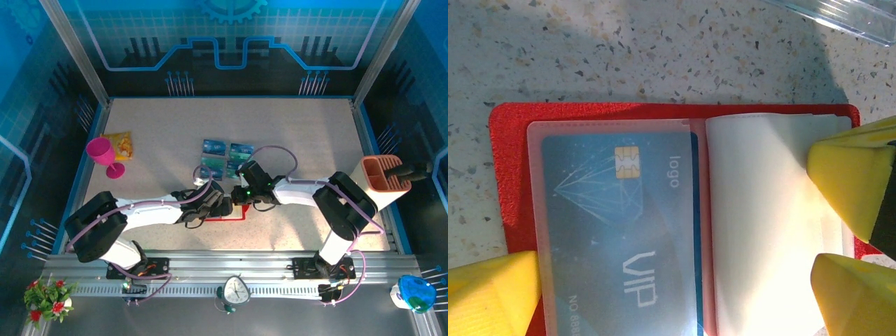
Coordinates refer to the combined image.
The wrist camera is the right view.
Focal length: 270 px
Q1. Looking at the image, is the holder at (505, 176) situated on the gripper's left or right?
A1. left

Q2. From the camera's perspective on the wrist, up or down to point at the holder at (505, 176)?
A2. up

